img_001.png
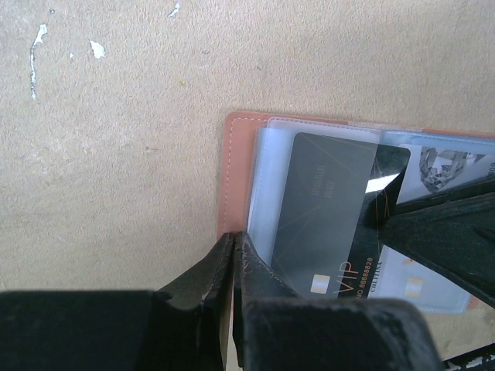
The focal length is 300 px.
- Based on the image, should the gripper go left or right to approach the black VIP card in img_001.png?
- Right
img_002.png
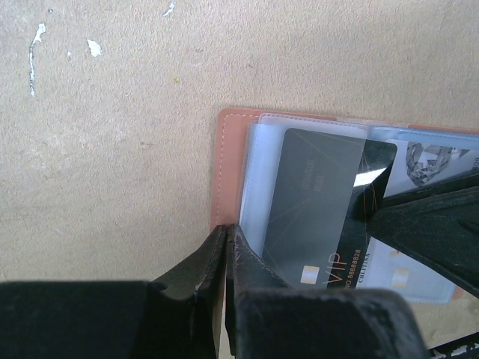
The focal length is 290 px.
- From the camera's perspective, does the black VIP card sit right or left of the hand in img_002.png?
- Right
